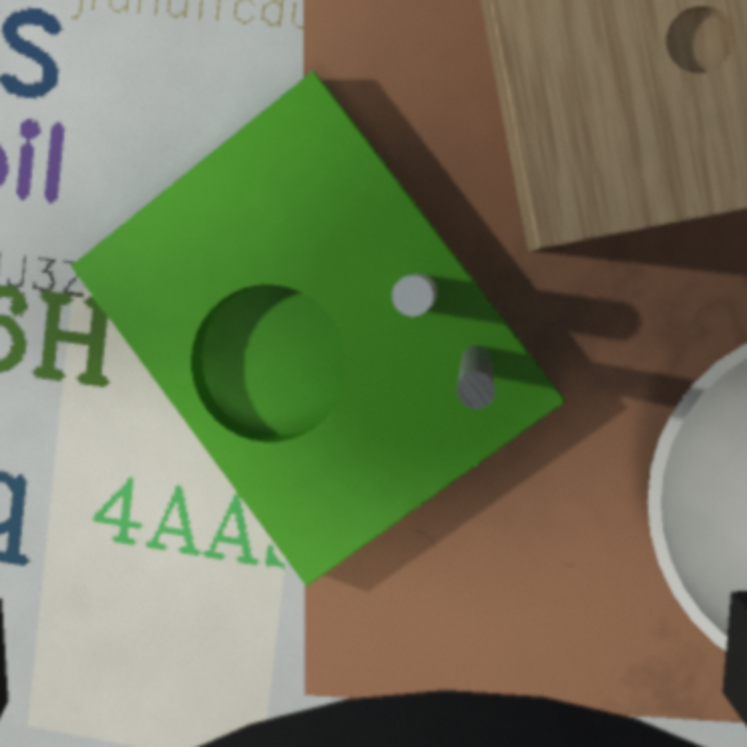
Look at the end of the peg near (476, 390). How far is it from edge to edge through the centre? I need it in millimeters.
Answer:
~8 millimeters
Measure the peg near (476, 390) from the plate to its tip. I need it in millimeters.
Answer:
~66 millimeters
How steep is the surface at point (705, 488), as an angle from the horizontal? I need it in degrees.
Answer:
~21 degrees
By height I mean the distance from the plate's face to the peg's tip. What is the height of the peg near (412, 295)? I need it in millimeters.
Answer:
~28 millimeters
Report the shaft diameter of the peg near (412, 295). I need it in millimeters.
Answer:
~10 millimeters
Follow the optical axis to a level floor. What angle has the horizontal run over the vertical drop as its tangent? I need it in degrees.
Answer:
~9 degrees
